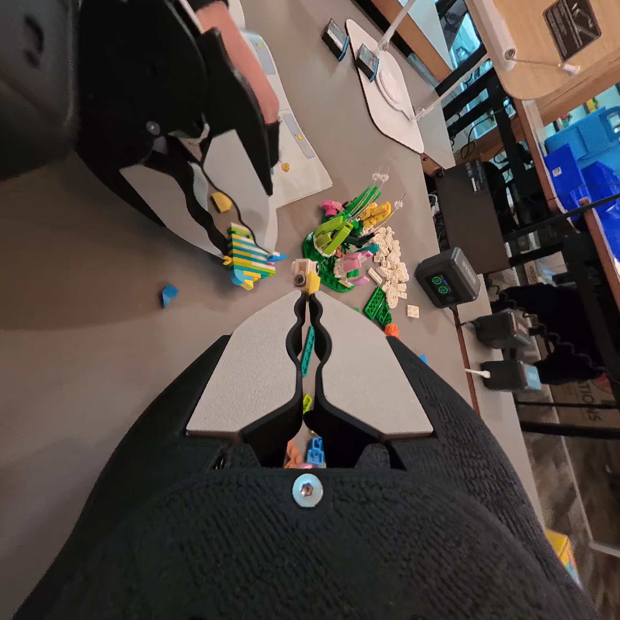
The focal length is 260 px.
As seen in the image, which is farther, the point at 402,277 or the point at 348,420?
the point at 402,277

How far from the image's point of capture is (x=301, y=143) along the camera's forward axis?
0.310 metres

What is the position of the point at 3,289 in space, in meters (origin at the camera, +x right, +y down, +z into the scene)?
(-0.162, -0.011, 0.137)

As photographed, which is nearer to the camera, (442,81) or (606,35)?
(606,35)

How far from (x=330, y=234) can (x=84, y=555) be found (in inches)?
9.65

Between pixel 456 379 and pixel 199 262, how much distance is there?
0.393 m

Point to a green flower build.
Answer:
(338,248)

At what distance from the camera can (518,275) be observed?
10.483 ft

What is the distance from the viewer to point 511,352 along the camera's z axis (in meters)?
2.125

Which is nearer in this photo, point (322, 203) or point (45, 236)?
point (45, 236)

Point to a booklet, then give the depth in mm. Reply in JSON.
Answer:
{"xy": [302, 168], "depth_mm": 300}

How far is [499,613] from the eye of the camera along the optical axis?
1.46 inches

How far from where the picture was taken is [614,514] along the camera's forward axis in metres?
2.917

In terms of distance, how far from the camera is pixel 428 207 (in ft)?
1.587

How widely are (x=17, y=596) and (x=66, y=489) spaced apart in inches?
1.62

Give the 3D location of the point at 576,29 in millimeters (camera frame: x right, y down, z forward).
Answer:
(350, -369, 342)

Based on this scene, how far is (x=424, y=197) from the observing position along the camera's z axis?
1.582ft

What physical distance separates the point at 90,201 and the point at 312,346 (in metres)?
0.196

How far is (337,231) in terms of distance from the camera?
252mm
